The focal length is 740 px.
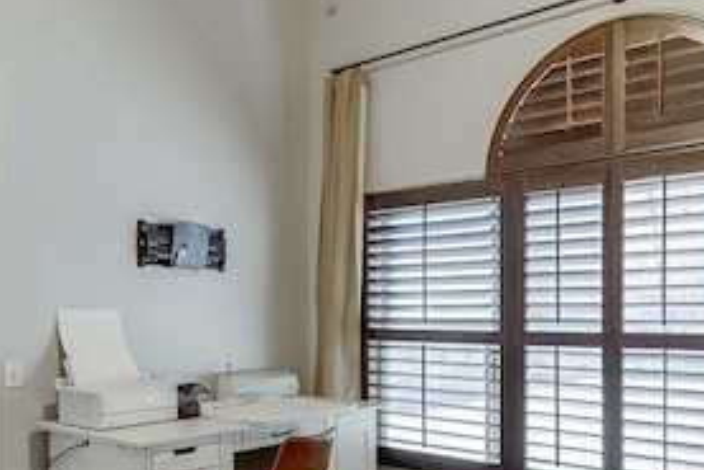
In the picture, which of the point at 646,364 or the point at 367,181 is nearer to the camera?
the point at 646,364

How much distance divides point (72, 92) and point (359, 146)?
1644mm

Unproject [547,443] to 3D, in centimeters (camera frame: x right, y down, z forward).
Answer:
(98, 105, 365)

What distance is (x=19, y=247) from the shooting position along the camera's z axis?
10.8 ft

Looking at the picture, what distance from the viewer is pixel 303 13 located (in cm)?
500

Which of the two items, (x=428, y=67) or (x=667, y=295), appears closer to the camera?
(x=667, y=295)

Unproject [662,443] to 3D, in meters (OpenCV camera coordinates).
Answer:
(1.39, 0.95, 3.31)

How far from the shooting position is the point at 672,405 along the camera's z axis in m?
3.30

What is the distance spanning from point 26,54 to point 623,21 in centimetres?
275

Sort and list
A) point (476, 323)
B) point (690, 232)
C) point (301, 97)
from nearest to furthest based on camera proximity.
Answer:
point (690, 232) → point (476, 323) → point (301, 97)

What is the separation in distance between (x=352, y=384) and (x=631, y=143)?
1999mm

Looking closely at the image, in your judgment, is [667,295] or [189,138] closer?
[667,295]

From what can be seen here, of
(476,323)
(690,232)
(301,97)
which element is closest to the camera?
(690,232)

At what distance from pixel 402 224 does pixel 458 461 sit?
54.2 inches

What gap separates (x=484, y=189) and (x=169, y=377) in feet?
6.41

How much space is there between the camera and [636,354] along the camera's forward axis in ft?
11.2

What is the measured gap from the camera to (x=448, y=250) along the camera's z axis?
4.13 m

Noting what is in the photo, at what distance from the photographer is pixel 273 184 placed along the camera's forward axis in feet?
15.3

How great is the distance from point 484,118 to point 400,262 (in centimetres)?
93

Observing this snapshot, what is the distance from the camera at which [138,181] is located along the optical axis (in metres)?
3.84

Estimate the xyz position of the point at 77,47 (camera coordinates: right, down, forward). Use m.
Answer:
(-1.33, -0.89, 3.66)

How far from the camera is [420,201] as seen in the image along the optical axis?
4.25m

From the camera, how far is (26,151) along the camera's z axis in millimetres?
3385
